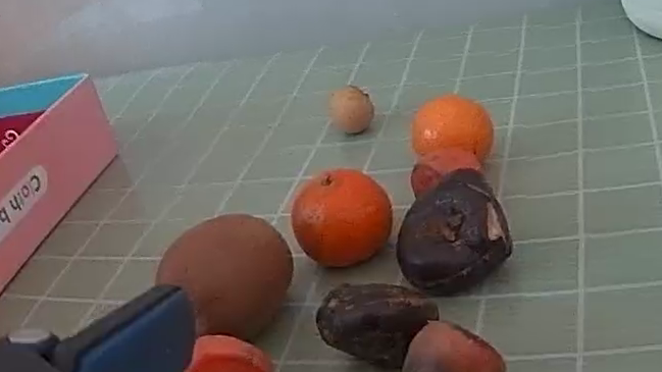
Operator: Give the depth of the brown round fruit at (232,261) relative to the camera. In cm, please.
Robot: 27
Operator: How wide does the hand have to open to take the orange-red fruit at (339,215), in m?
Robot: 0.04
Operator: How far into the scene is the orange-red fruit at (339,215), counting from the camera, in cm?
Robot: 30
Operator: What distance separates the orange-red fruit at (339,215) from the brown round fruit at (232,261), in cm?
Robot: 5
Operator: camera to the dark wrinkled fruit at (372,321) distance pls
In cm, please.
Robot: 24
